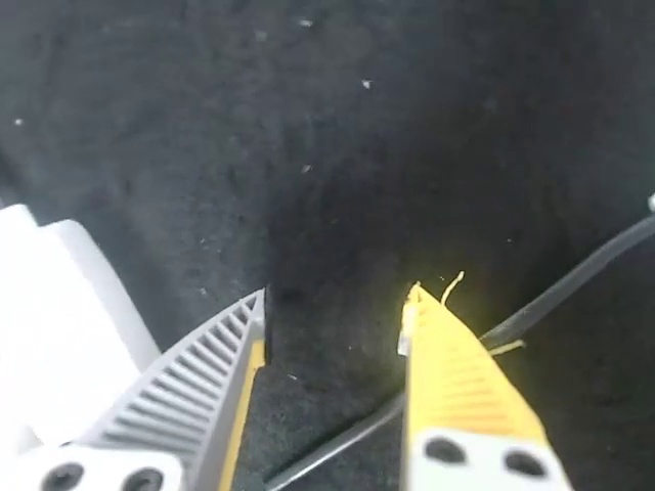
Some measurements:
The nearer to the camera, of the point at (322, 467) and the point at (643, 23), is the point at (643, 23).
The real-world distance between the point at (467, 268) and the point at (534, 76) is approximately 2.0 in.
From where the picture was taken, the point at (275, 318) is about 5.1 in away.
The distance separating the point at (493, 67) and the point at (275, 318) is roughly 3.3 in.
